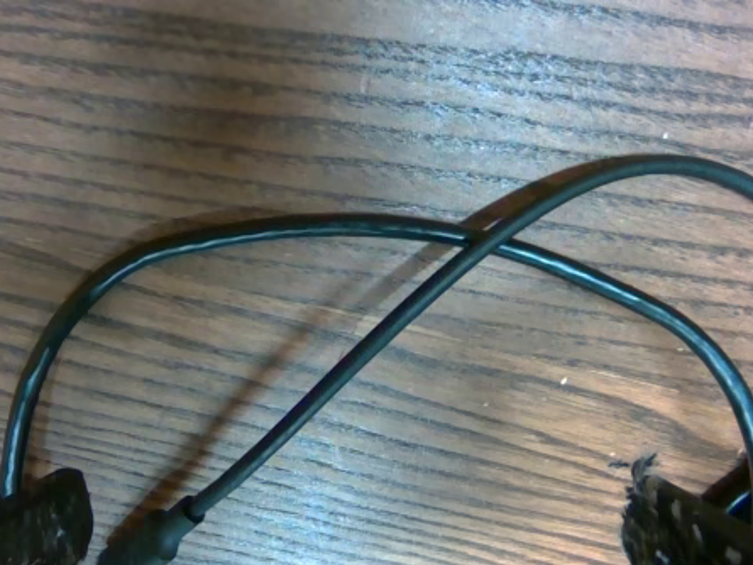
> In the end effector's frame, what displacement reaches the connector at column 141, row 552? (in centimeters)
left 5.2 centimetres / down 3.7 centimetres / forward 2.0 centimetres
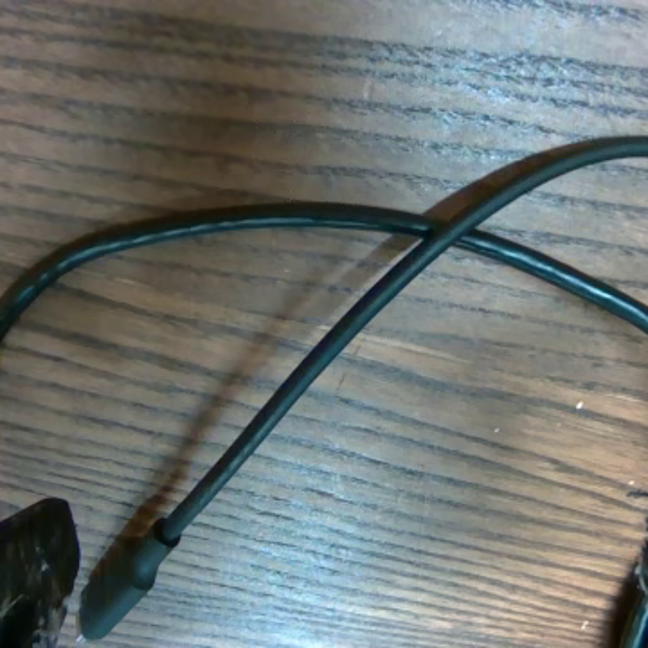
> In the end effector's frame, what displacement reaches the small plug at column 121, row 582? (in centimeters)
left 5.0 centimetres / down 3.0 centimetres / forward 1.5 centimetres
